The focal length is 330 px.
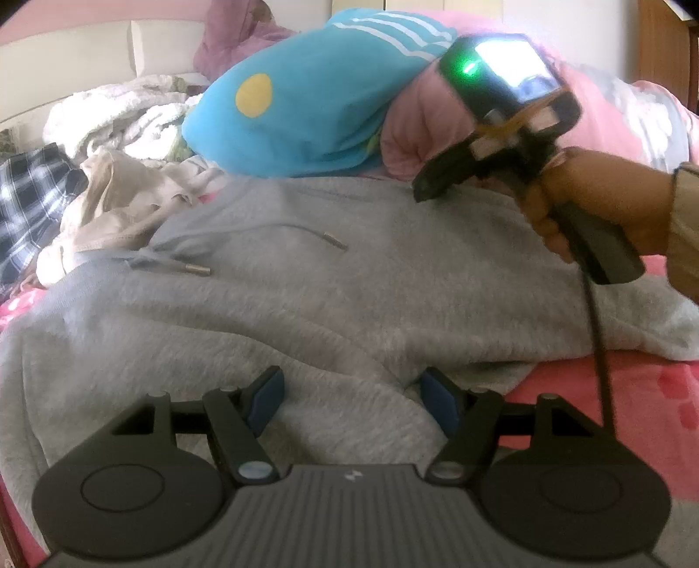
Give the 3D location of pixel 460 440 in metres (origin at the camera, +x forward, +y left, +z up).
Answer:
(0.070, -0.026, -0.034)

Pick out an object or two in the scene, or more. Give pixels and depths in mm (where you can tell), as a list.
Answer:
- grey hoodie (332,296): 199 mm
- white blanket (114,110): 373 mm
- plaid shirt (30,201)
- beige garment (118,197): 261 mm
- pink bedsheet (646,402)

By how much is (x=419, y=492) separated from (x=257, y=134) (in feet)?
1.285

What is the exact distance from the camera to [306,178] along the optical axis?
35.9 centimetres

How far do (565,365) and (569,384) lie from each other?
0.014m

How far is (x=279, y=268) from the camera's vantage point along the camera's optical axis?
222 mm

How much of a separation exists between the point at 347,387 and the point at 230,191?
0.968ft

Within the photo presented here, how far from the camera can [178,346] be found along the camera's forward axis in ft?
0.463

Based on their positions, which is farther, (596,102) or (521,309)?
(596,102)

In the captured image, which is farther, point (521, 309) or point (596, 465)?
point (521, 309)

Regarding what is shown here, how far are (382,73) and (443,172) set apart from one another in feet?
0.509

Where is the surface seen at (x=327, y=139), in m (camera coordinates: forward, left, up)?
(0.337, 0.027, 0.178)

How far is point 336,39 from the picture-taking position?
0.288 metres

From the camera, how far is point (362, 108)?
308 mm

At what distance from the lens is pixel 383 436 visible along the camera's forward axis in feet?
0.388

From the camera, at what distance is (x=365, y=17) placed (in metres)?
0.295

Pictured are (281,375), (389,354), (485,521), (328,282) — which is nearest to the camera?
(485,521)

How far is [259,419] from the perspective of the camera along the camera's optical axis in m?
0.104
